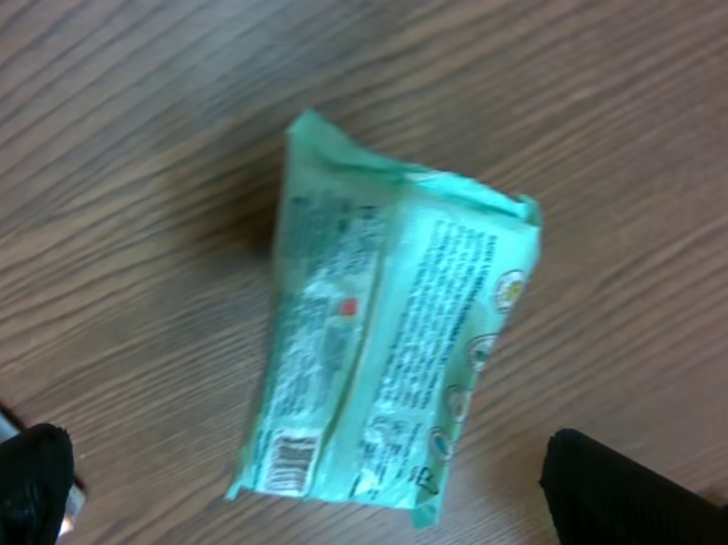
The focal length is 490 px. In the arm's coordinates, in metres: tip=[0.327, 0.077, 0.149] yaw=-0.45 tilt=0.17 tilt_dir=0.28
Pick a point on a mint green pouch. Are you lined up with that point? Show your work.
Mint green pouch: pixel (408, 245)
Going straight down, the gripper lands at: (289, 341)
Gap right in the image ≈ 0.032 m
Gap up in the image ≈ 0.029 m
Image right, in the arm's axes = (cos(yaw), sin(yaw)) = (cos(-0.45), sin(-0.45)) = (0.900, -0.435)
Image up, in the arm's axes = (-sin(yaw), cos(yaw)) = (0.435, 0.900)
Move = gap right × image right + gap up × image up = 0.032 × (0.900, -0.435) + 0.029 × (0.435, 0.900) = (0.041, 0.012) m
Target = tip + move = (0.327, 0.077) + (0.041, 0.012) = (0.368, 0.089) m
Length of the move = √(0.041² + 0.012²) = 0.043 m
Lined up (within 0.02 m)? 0.043 ≥ 0.02, so no
